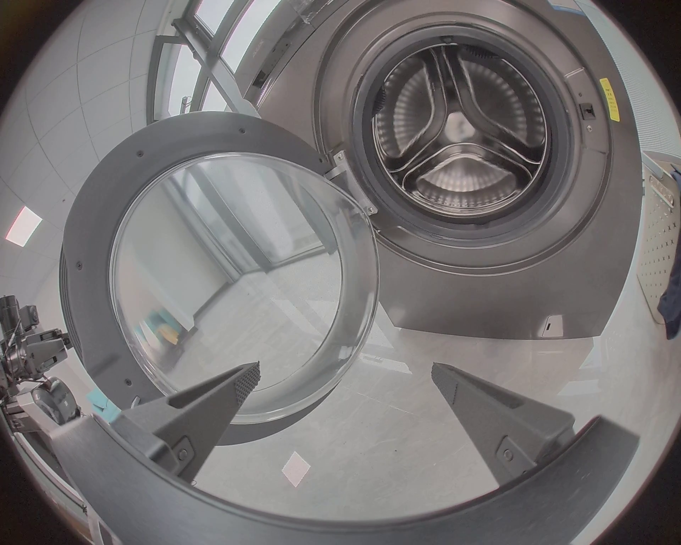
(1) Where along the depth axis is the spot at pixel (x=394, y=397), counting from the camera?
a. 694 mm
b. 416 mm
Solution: b. 416 mm
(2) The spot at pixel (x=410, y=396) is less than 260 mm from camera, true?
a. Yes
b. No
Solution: b. No
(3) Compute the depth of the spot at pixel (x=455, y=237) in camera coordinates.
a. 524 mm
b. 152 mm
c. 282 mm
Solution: c. 282 mm
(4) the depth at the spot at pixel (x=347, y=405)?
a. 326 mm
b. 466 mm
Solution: b. 466 mm
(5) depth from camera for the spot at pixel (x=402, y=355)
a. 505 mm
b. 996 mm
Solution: a. 505 mm
